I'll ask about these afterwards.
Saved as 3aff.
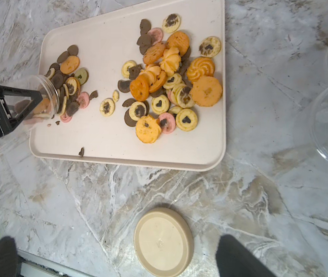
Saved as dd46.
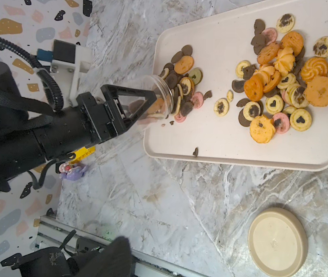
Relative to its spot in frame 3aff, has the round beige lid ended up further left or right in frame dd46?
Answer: right
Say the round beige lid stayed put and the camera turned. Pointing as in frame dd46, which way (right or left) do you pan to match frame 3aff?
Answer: right
